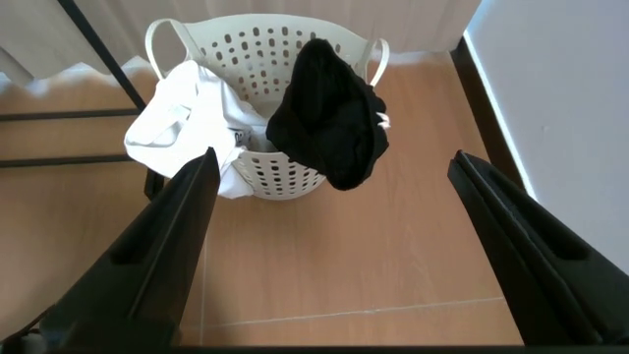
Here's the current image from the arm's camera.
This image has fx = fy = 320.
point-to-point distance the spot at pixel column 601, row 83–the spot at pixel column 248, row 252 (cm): 84.7
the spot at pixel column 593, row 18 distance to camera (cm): 63.6
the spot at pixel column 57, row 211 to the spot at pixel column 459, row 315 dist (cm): 107.0
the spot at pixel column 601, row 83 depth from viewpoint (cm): 62.7
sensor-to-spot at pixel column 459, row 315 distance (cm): 76.2
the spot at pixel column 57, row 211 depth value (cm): 85.5
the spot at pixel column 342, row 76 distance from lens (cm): 55.4
